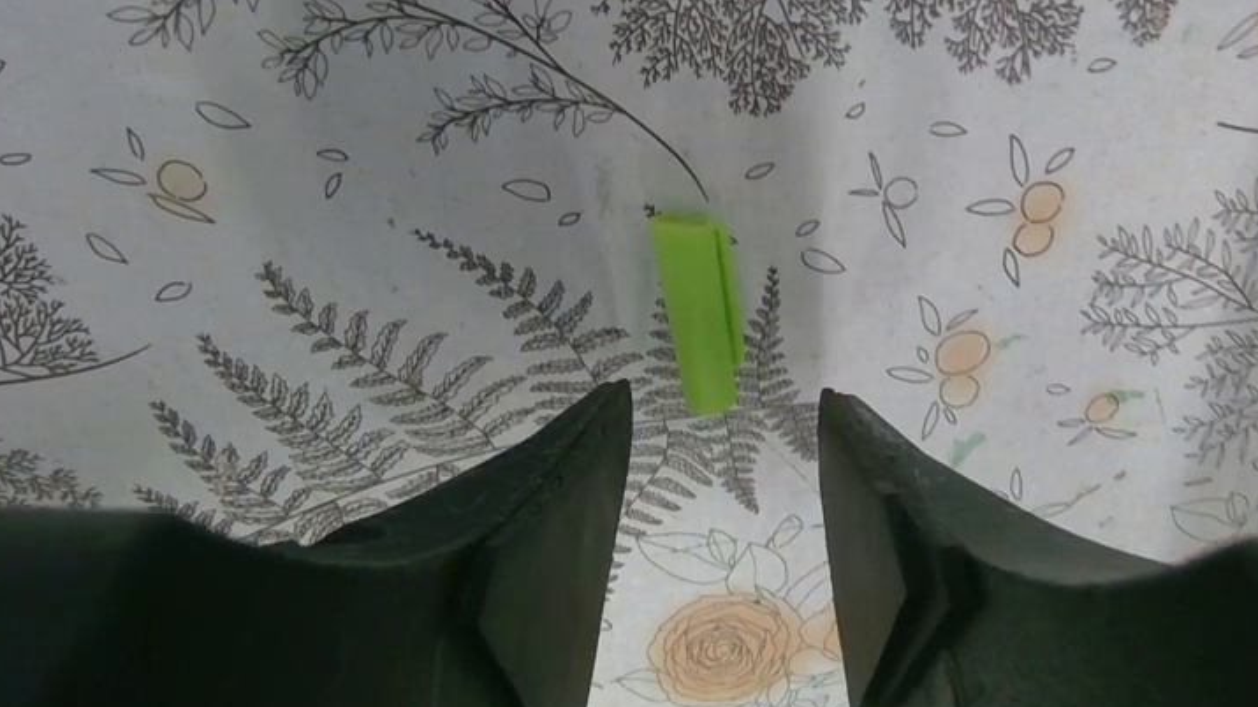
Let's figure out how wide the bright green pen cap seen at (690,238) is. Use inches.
0.6 in
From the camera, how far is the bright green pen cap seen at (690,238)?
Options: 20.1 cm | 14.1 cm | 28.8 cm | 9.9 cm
14.1 cm
